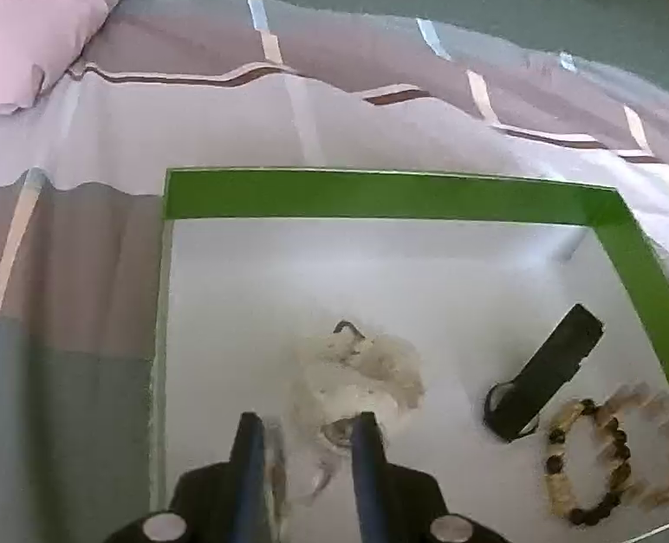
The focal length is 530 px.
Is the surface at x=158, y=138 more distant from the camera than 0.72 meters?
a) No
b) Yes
a
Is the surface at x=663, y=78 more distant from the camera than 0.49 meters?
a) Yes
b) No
a
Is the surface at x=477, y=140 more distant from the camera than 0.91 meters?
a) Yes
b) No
b
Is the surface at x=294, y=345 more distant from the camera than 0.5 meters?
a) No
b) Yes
a
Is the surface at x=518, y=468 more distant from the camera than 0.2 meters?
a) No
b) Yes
b
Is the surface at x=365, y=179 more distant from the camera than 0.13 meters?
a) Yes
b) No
a
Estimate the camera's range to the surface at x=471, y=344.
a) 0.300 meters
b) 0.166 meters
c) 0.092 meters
a
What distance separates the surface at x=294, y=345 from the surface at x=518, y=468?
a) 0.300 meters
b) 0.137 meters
b
